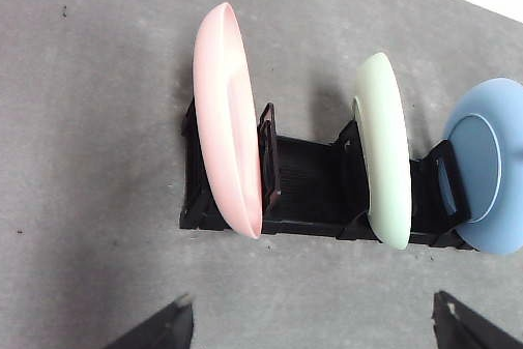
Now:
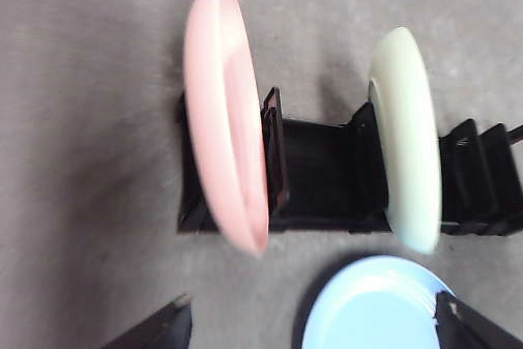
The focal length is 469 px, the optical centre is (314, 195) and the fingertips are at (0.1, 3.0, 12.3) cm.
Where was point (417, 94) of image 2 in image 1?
[393, 108]
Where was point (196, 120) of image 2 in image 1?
[202, 122]
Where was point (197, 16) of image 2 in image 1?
[203, 33]
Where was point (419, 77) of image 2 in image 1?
[394, 92]
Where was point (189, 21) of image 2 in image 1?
[196, 39]
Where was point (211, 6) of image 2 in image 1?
[216, 26]
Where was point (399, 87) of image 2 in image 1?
[377, 102]
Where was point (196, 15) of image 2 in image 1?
[203, 33]
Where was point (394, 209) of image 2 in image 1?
[372, 205]
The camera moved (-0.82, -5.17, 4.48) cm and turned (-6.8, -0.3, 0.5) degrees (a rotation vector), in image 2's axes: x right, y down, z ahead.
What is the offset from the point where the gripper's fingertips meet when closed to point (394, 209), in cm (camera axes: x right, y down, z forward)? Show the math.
In image 1: (372, 205)
Lens distortion: small
Without the rotation = (372, 205) rotated by (6.8, 0.3, -0.5) degrees = (375, 149)
Parallax in y = 149 - 209 = -60 px
Pixels from centre = 149 - 195 = -46 px
Depth = (focal length · move down - pixels from centre · move ahead) / parallax = (469 · (-5.17) - (-46) · 4.48) / (-60) = (-2424.73 - (-206.08)) / (-60) = -2218.65 / (-60) = 37.0 cm
Right of the camera = (x - centre x) · depth / focal length = (394 - 314) · 37.0 / 469 = 6.3 cm
Down from the camera = (y - centre y) · depth / focal length = (209 - 195) · 37.0 / 469 = 1.1 cm
From the fingertips = (right, down, depth) - fingertips = (6.3, 1.1, 37.0) - (0.1, 3.0, 12.3) = (6.2, -1.9, 24.7) cm
Between the fingers? no
